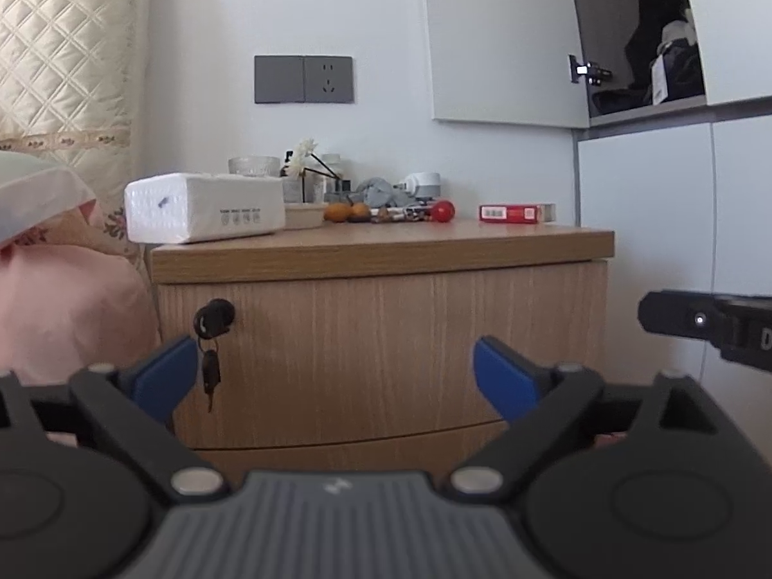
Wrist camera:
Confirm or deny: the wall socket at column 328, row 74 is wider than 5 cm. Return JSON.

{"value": true}

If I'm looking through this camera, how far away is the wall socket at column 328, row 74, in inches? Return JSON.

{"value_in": 32}

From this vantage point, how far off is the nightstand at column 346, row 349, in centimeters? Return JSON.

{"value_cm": 37}

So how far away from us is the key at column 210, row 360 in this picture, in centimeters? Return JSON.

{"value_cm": 33}

